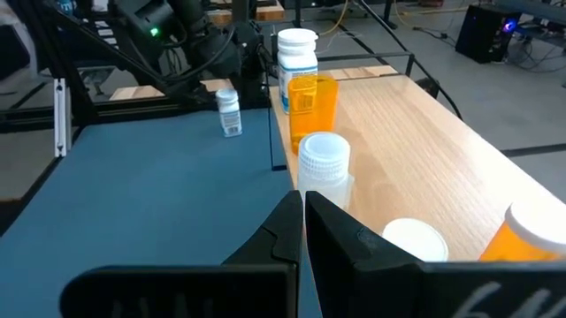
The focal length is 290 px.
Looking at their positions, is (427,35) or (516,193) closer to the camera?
(516,193)

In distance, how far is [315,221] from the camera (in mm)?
86

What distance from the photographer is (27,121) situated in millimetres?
604

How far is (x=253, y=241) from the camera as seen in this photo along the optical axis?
68 mm

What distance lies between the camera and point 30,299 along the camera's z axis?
0.312m

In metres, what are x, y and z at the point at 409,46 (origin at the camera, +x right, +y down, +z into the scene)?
(1.558, -1.342, 3.480)

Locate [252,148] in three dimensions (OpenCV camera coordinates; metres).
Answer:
(-0.051, -0.014, 0.524)

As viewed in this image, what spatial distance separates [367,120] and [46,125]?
25.86 inches

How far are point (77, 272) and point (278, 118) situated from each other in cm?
29.8

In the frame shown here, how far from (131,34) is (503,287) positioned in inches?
17.23

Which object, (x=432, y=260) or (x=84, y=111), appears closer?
(x=432, y=260)

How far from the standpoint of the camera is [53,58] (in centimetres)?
52.6

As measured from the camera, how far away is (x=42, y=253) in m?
0.359

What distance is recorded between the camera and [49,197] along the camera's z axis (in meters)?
0.440

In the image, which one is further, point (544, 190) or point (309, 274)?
point (309, 274)

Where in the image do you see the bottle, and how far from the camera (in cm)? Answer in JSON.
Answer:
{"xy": [228, 112], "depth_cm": 53.4}

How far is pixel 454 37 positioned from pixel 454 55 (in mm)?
513

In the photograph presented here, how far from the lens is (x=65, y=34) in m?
0.525
